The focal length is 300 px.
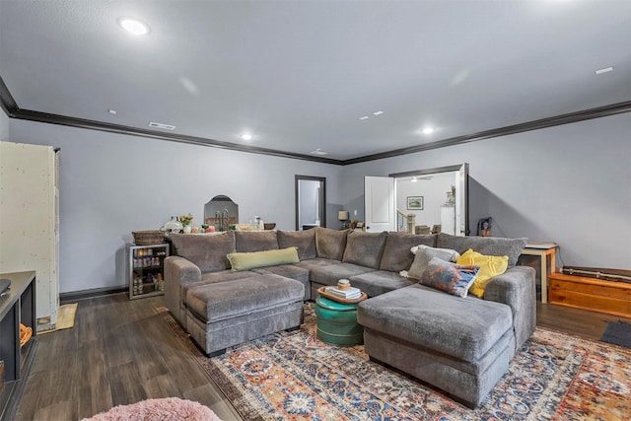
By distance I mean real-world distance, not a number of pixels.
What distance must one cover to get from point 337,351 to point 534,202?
3950mm

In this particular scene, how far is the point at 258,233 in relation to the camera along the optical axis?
14.5ft

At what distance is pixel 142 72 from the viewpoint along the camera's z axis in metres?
2.81

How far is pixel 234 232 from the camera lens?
13.9 ft

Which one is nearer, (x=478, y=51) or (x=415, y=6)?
(x=415, y=6)

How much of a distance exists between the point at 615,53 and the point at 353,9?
2410mm

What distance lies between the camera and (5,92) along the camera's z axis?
321cm

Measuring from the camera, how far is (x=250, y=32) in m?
2.20

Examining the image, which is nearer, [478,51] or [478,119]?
[478,51]

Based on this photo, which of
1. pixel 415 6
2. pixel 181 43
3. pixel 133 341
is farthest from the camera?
pixel 133 341

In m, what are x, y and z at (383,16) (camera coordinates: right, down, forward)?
(0.46, -1.33, 2.03)

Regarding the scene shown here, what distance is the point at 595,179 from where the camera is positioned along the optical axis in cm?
400

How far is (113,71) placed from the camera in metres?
2.78

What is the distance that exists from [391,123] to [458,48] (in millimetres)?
2098

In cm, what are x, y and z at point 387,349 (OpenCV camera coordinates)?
(55, 106, 225)

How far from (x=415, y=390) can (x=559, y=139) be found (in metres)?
4.29

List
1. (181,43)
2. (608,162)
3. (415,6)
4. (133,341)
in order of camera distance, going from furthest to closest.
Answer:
(608,162) → (133,341) → (181,43) → (415,6)

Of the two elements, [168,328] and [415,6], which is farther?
[168,328]

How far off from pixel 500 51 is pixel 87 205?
537 centimetres

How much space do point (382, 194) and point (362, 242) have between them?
238 cm

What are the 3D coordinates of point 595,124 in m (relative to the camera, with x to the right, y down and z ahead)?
(3.77, -1.16, 3.99)

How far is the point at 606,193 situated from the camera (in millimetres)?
3918

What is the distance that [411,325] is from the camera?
81.2 inches
